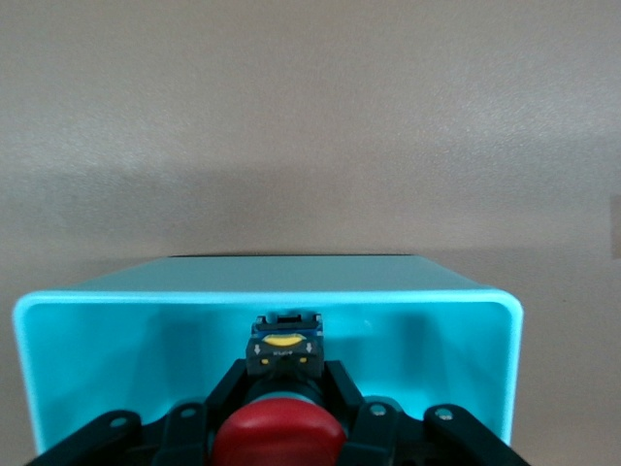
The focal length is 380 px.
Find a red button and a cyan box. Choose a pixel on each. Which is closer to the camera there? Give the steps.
Red button: at (278, 435), depth ≈ 9.5 cm
Cyan box: at (98, 335), depth ≈ 13.2 cm
Comparison: 9.5 < 13.2
Closer: red button
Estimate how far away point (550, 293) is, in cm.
17.2
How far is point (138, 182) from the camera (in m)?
0.167
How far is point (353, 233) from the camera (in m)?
0.169
